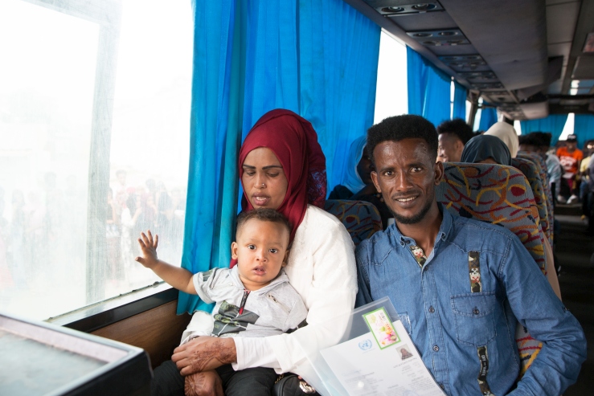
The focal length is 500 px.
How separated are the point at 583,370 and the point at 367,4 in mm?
2921

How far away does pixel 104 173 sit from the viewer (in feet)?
5.80

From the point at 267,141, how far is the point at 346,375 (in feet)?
3.14

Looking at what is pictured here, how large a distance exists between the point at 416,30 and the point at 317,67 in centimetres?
184

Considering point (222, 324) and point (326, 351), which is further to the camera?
point (222, 324)

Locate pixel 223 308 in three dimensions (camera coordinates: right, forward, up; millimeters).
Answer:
(-278, 1854, -418)

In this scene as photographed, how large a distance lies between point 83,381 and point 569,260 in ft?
24.8

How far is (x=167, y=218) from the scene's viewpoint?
2108 mm

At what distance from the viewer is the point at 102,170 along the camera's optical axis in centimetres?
176

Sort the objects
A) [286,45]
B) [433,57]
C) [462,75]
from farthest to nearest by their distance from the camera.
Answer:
[462,75]
[433,57]
[286,45]

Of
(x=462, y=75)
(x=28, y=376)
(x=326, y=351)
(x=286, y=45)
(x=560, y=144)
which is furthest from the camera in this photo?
(x=560, y=144)

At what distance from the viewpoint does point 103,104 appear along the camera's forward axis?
173cm

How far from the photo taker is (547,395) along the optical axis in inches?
61.3

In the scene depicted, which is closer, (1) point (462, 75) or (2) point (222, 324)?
(2) point (222, 324)

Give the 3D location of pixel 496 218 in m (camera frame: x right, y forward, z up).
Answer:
(0.76, 1.96, -0.08)

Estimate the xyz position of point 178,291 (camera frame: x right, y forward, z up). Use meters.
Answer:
(-0.51, 2.07, -0.40)

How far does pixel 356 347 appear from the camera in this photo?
5.10ft

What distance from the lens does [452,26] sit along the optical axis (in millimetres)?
4096

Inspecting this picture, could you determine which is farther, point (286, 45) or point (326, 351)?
point (286, 45)

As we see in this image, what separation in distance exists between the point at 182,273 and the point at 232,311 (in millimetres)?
280

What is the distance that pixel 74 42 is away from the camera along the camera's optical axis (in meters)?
1.61

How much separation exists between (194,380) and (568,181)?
14.4 m

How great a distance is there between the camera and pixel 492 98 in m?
9.06
